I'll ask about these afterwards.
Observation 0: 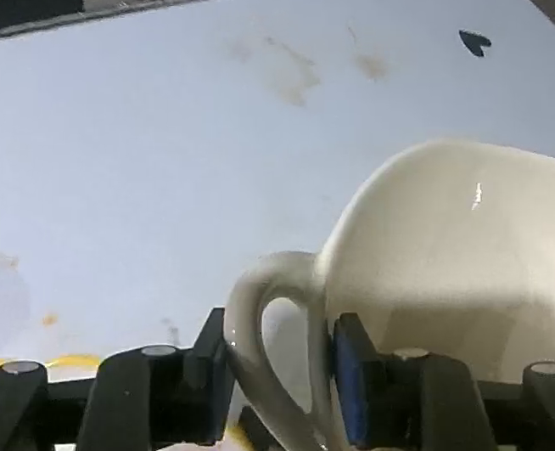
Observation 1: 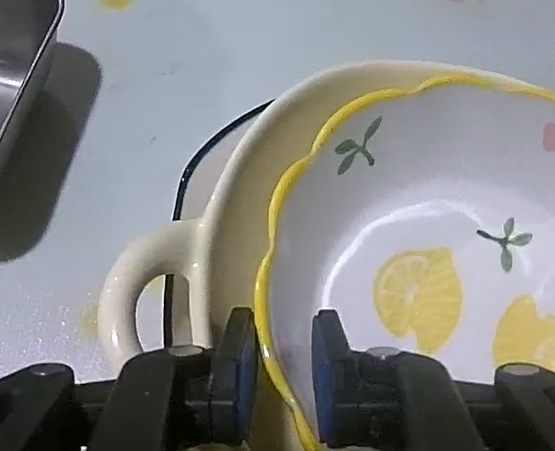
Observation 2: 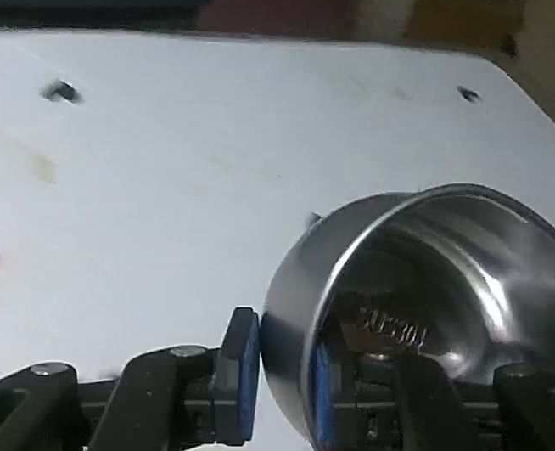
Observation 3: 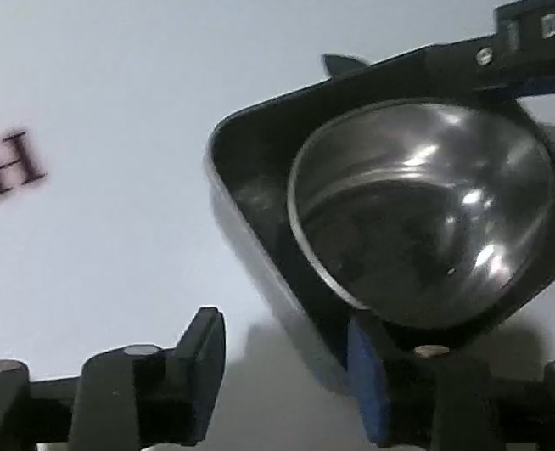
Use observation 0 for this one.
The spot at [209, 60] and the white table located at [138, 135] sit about 2.8 in from each other.
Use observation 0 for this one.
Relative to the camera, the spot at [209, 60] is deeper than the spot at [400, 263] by 5.9 in.
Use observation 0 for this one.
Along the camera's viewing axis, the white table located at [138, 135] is 11.8 in out.
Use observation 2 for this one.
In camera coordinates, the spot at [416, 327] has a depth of 7.5 in.
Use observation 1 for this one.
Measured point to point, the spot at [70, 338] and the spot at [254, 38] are 6.3 in apart.
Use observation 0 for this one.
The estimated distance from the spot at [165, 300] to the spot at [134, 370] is 6.2 in.
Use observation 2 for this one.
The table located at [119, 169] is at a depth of 15.8 in.
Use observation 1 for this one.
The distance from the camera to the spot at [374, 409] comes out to 4.0 in.
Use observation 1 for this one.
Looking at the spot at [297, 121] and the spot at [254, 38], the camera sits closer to the spot at [297, 121].
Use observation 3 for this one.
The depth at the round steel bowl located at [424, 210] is 7.5 in.
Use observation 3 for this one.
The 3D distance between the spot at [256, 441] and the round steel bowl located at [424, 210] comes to 3.5 in.
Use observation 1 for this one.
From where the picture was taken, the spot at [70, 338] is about 8.3 in away.
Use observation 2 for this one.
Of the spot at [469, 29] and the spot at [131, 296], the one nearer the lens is the spot at [131, 296].
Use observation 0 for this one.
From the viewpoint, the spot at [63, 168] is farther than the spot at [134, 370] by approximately 7.2 in.
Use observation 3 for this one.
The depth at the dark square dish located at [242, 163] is 7.8 in.
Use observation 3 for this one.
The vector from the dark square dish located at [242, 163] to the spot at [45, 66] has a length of 4.2 in.
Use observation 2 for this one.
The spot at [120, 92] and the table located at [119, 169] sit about 3.4 in from each other.
